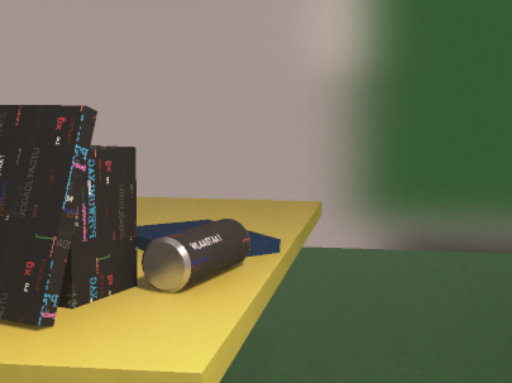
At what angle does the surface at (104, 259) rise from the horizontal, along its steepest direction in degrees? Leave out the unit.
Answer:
90
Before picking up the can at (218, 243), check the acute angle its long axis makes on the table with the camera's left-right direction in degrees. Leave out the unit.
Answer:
65
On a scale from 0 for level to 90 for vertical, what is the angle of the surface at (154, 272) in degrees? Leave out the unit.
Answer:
90
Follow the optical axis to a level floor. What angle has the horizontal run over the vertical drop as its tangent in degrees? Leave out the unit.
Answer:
83
